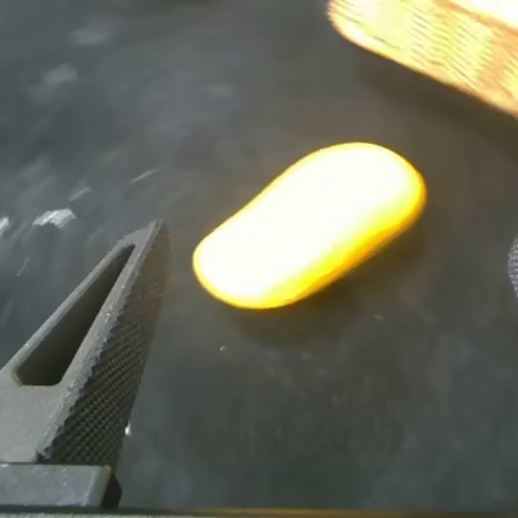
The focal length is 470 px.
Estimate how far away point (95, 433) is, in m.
0.083
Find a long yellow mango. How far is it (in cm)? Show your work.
Pixel: (311, 223)
Edge pixels: (219, 299), (401, 156)
Size in the image = √((401 - 219)² + (299 - 156)²) = 231 px
Actual size ≈ 11.7 cm
Depth = focal length × actual size / size in the image = 470 × 11.7 / 231 = 23.8 cm
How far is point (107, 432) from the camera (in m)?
0.087
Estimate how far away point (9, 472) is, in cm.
6.4
